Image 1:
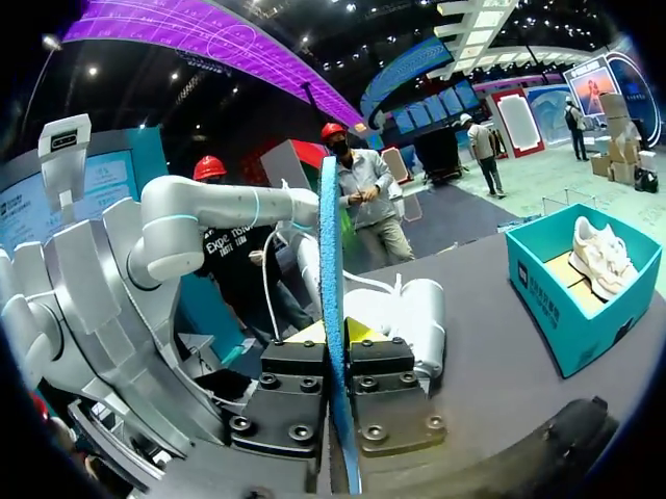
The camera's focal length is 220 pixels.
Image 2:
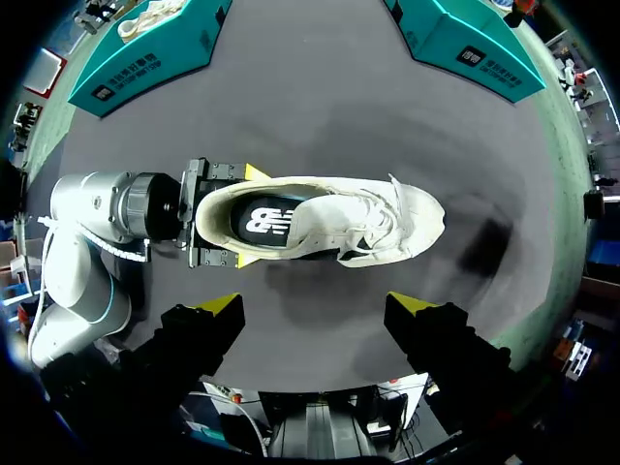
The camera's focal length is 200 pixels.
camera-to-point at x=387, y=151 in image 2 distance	0.3 meters
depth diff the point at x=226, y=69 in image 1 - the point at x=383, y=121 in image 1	-2.6 meters
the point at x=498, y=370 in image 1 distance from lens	0.3 meters
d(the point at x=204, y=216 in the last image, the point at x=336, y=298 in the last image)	0.2 meters
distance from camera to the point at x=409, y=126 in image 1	6.7 meters
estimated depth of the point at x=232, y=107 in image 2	0.3 meters
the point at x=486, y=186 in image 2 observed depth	0.3 meters
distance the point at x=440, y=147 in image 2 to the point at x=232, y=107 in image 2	0.3 meters
